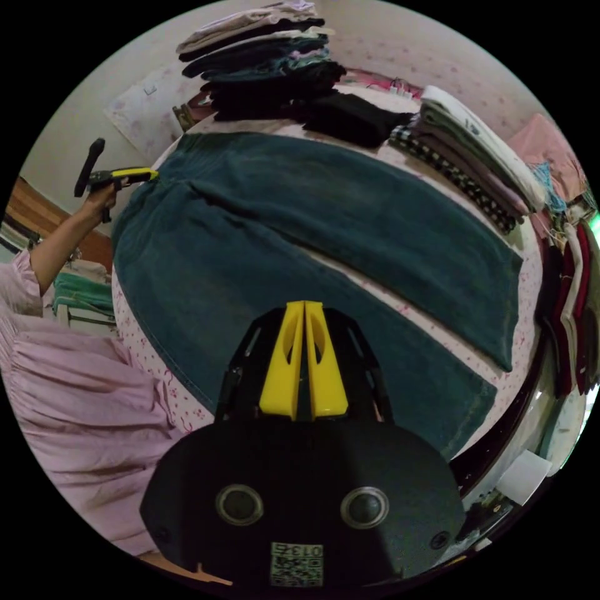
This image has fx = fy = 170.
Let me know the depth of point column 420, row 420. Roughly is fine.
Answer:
18 centimetres
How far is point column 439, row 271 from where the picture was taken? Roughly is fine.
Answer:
21 centimetres
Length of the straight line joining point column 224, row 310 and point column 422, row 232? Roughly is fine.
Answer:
32 centimetres
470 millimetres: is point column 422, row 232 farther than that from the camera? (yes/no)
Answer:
no
